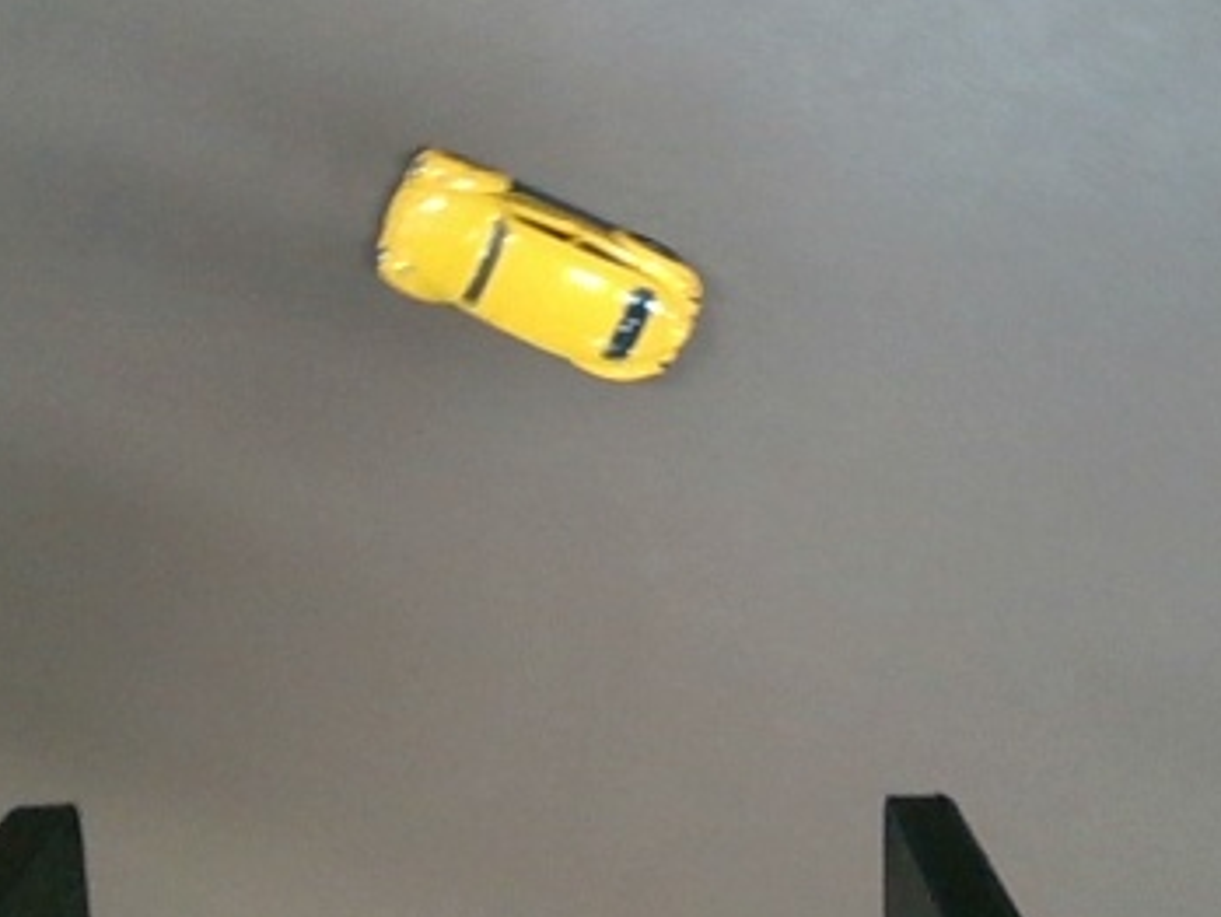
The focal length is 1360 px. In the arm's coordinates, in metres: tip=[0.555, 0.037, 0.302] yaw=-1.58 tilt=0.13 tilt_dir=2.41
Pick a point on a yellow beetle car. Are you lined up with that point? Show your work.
Yellow beetle car: at (474, 239)
Going straight down, the gripper lands at: (610, 333)
Gap right in the picture ≈ -0.042 m
Gap up in the picture ≈ 0.030 m
Picture right, in the arm's axes = (cos(yaw), sin(yaw)) = (cos(-1.58), sin(-1.58)) = (-0.009, -1.000)
Picture up, in the arm's axes = (-sin(yaw), cos(yaw)) = (1.000, -0.009)
Move = gap right × picture right + gap up × picture up = -0.042 × (-0.009, -1.000) + 0.030 × (1.000, -0.009) = (0.030, 0.042) m
Target = tip + move = (0.555, 0.037) + (0.030, 0.042) = (0.585, 0.079) m
Distance to move = √(0.030² + 0.042²) = 0.052 m
Lined up (within 0.02 m)? 0.052 ≥ 0.02, so no
